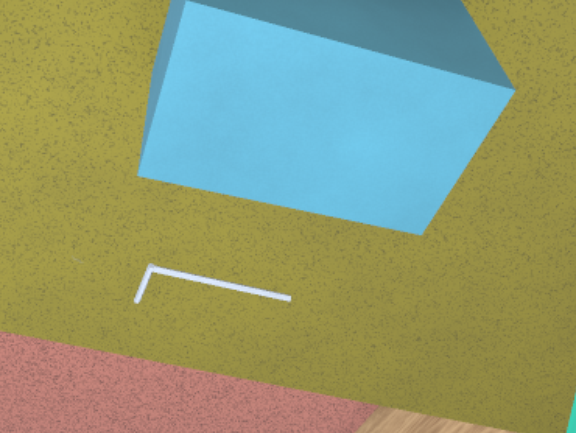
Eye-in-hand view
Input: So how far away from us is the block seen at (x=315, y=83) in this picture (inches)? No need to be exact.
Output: 8in
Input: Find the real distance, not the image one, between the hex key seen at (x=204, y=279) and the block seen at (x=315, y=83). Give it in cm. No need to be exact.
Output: 16cm
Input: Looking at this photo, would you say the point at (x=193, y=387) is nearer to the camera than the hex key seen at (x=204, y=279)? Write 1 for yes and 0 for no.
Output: 0
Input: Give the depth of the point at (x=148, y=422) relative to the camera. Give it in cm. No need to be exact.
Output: 171cm
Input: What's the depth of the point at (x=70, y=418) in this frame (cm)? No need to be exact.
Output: 167cm
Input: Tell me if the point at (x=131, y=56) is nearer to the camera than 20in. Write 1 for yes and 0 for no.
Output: 1
